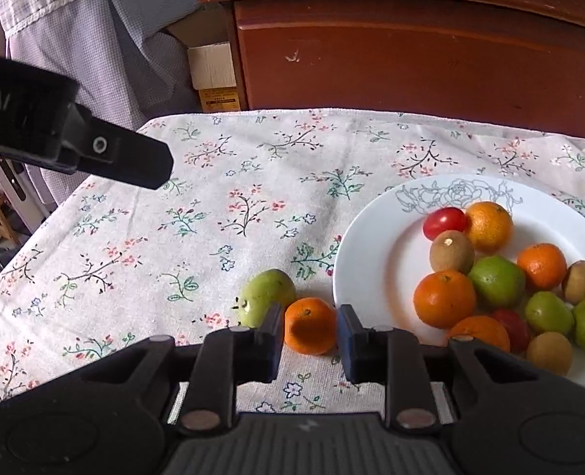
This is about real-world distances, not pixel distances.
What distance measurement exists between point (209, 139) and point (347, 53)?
16.5 cm

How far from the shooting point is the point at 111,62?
44.2 cm

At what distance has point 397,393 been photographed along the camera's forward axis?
6.6cm

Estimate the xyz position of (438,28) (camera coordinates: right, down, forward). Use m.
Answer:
(0.127, -0.184, 0.265)

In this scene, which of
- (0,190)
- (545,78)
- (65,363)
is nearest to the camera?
(65,363)

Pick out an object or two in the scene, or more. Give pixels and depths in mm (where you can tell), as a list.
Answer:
- pear (264, 295)
- orange (310, 324): 161 mm
- worktop (195, 211): 280 mm

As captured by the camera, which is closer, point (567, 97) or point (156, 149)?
point (156, 149)

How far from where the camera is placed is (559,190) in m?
0.242

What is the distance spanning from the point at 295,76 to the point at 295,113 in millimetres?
39

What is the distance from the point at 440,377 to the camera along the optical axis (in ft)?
0.279

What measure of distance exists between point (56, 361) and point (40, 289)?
0.075 meters

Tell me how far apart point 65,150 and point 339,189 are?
8.52 inches

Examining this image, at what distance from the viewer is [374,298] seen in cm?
18.8

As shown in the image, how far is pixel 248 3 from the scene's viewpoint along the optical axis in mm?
303

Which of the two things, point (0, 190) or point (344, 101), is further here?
point (0, 190)

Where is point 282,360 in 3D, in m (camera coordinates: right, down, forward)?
(-0.005, 0.063, 0.180)

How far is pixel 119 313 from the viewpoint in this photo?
211 millimetres

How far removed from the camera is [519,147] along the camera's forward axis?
0.297 meters
